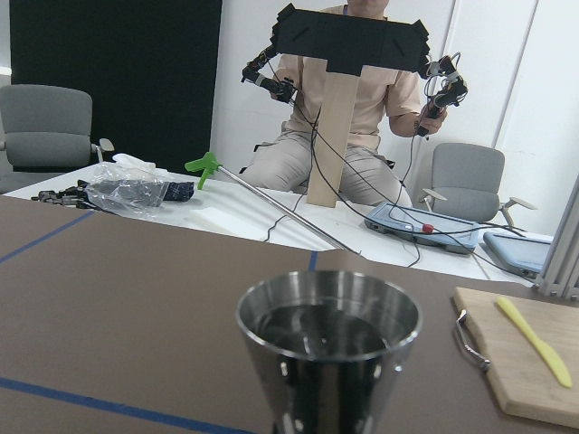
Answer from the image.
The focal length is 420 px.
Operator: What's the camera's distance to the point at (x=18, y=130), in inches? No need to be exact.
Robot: The point at (x=18, y=130) sits about 84 in away.
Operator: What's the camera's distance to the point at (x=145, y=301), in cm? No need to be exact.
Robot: 51 cm, roughly.
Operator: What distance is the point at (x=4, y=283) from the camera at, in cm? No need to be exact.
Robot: 50 cm.
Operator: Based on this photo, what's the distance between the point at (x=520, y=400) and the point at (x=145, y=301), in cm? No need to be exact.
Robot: They're about 42 cm apart.
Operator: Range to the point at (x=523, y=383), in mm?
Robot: Around 429 mm.
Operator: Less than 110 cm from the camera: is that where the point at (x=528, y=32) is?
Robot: no
